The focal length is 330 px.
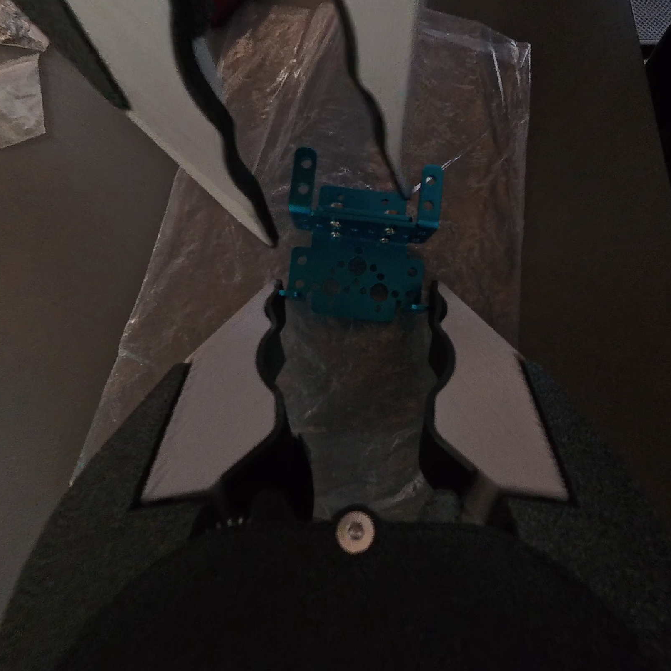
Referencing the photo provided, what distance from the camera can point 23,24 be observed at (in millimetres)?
204

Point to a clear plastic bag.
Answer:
(341, 382)

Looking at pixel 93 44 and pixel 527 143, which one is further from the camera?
pixel 527 143

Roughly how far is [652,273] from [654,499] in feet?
0.315

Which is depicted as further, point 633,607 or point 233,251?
point 233,251

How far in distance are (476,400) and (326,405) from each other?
80 mm

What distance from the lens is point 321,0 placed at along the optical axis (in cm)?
18.8

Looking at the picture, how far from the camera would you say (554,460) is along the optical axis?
2.55 inches

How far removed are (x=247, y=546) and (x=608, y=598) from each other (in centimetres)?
5.3

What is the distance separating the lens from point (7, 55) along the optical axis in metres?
0.203

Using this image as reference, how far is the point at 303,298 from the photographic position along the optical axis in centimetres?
14.4

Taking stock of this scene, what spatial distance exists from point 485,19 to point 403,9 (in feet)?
0.488

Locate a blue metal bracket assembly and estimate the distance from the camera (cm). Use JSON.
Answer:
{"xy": [356, 283], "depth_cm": 14.6}

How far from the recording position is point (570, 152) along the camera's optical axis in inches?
6.14

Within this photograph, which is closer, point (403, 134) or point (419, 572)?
point (419, 572)

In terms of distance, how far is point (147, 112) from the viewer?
9.9 cm

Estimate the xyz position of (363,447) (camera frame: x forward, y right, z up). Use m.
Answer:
(0.143, 0.012, -0.046)

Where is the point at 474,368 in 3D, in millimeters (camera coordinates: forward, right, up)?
(87, 37, -9)

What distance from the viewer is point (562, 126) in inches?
6.25

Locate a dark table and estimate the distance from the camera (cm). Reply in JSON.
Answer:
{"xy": [574, 218], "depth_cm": 15.0}
